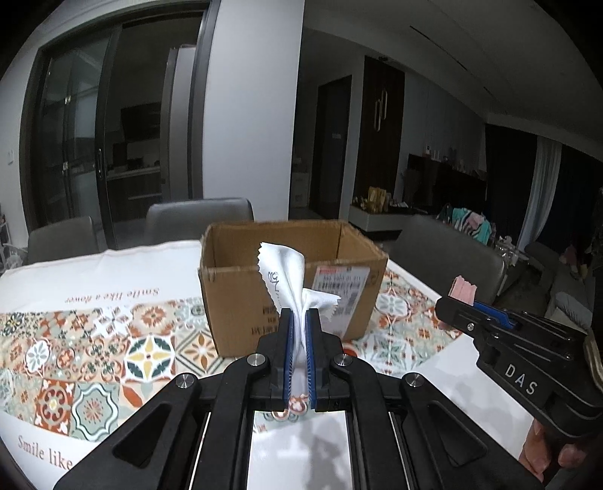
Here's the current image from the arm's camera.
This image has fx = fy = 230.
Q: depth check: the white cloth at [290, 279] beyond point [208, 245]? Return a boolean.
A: False
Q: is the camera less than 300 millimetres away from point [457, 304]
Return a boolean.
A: True
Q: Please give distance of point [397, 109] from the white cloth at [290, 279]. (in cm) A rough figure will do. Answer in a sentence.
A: From point [397, 109] to the white cloth at [290, 279] it is 310 centimetres.
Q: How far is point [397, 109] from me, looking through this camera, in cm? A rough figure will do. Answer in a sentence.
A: In this image, the depth of point [397, 109] is roughly 230 centimetres.
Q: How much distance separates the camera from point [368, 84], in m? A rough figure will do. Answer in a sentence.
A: The camera is separated from point [368, 84] by 2.05 metres.
